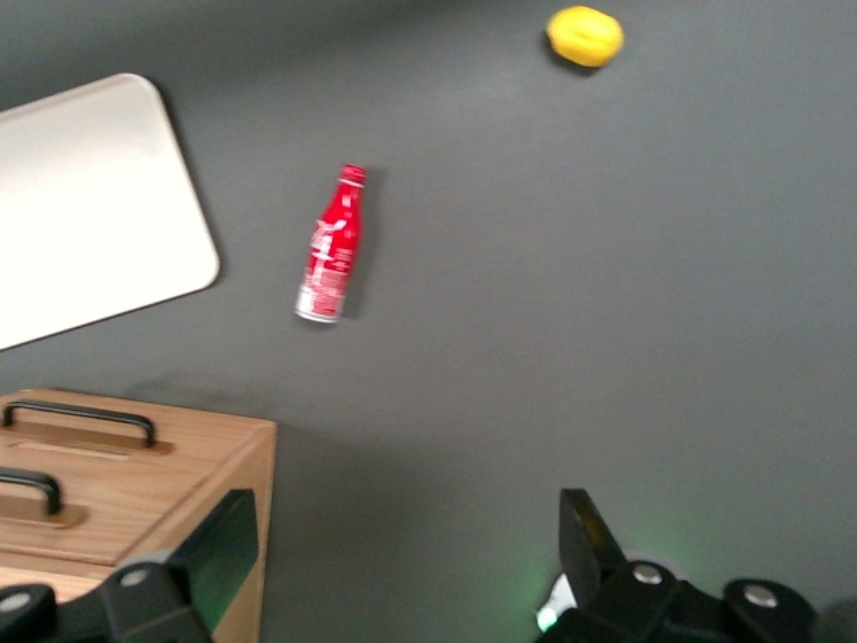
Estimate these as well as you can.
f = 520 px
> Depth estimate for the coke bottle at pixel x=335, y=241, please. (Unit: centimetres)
Approx. 59.9 cm.
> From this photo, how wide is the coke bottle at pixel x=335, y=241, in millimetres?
Approx. 54 mm.
